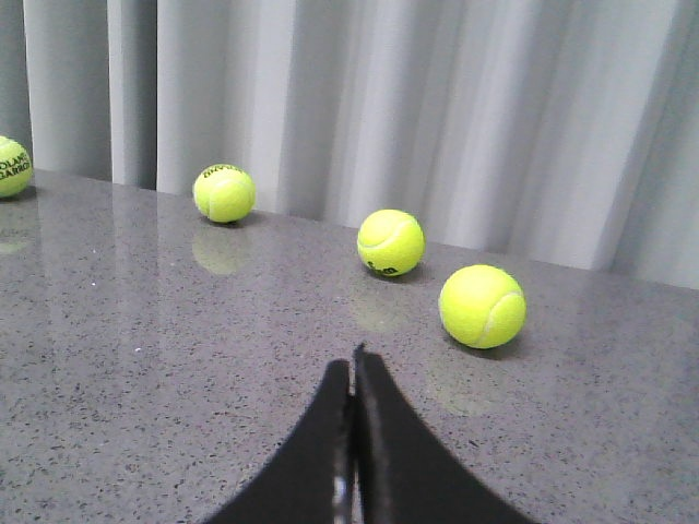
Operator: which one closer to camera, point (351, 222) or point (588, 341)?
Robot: Comparing point (351, 222) and point (588, 341), the smaller distance from the camera belongs to point (588, 341).
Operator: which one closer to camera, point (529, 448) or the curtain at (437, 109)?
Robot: Comparing point (529, 448) and the curtain at (437, 109), the smaller distance from the camera belongs to point (529, 448).
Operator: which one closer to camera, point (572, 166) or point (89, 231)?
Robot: Comparing point (572, 166) and point (89, 231), the smaller distance from the camera belongs to point (89, 231).
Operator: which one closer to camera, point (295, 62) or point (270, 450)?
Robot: Comparing point (295, 62) and point (270, 450), the smaller distance from the camera belongs to point (270, 450).
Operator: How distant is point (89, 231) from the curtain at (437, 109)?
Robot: Between the curtain at (437, 109) and point (89, 231), the distance is 410 mm.
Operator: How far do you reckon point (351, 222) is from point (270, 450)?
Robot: The distance separating point (351, 222) and point (270, 450) is roughly 423 mm.
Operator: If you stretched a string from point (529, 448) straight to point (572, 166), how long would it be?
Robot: Measured in 3D, the distance from point (529, 448) to point (572, 166) is 405 mm.
